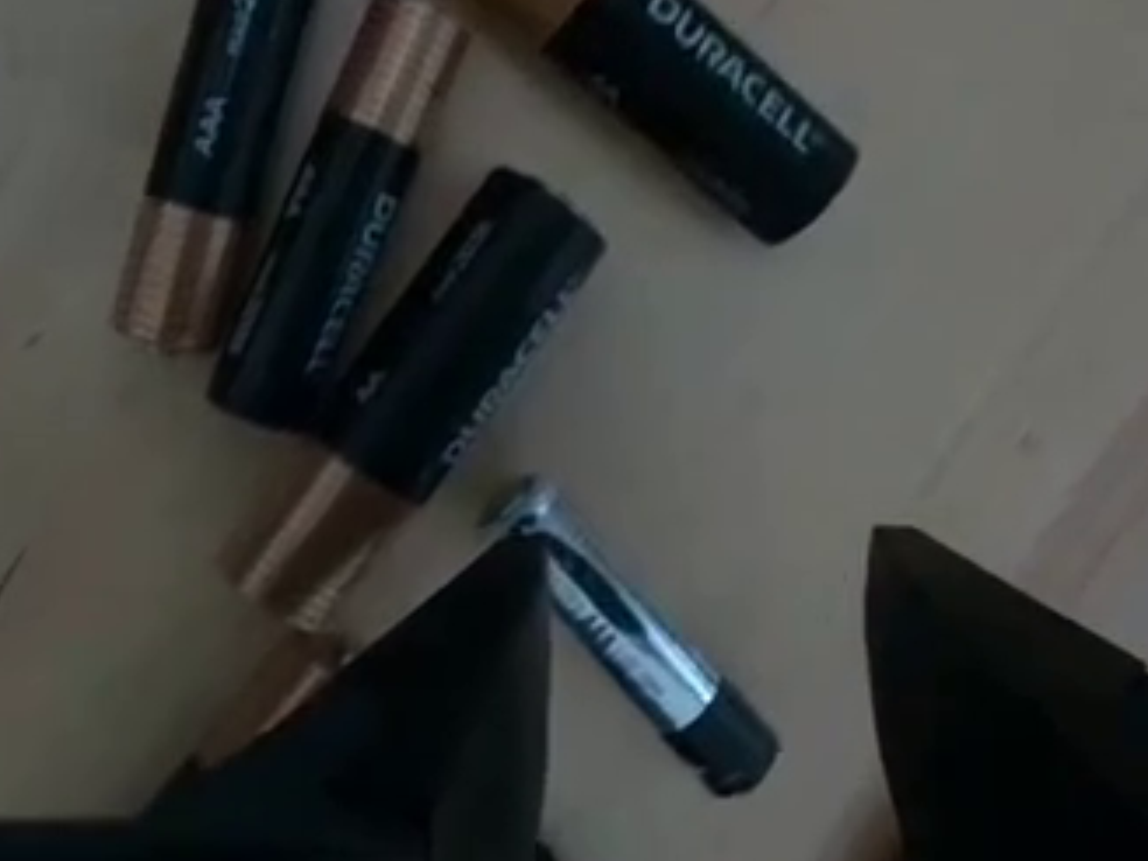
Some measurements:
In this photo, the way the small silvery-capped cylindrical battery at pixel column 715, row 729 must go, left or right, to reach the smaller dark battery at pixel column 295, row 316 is left.
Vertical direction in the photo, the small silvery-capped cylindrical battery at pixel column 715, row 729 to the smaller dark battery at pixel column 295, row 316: up.
